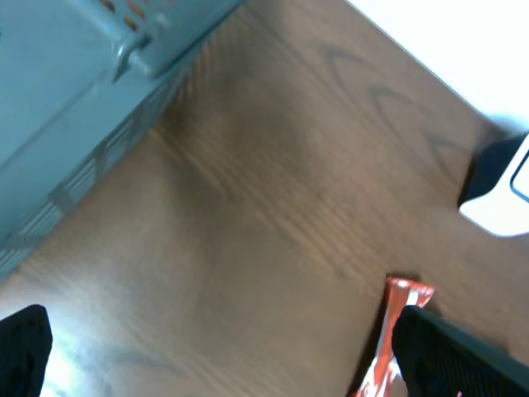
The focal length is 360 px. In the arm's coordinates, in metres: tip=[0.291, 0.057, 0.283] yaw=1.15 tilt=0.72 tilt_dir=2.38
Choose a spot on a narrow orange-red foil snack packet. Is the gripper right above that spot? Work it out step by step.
Narrow orange-red foil snack packet: pixel (408, 292)
Going straight down, the gripper lands at: (136, 288)
Offset right in the picture ~ 0.318 m
Offset up in the picture ~ -0.005 m
Picture right, in the arm's axes = (cos(yaw), sin(yaw)) = (cos(1.15), sin(1.15)) = (0.408, 0.913)
Picture up, in the arm's axes = (-sin(yaw), cos(yaw)) = (-0.913, 0.408)
Move = offset right * picture right + offset up * picture up = 0.318 * (0.408, 0.913) + (-0.005) * (-0.913, 0.408) = (0.134, 0.288) m
Target = tip + move = (0.291, 0.057) + (0.134, 0.288) = (0.425, 0.345) m
Distance to move = sqrt(0.134**2 + 0.288**2) = 0.318 m
Lined up (within 0.02 m)? 0.318 >= 0.02, so no
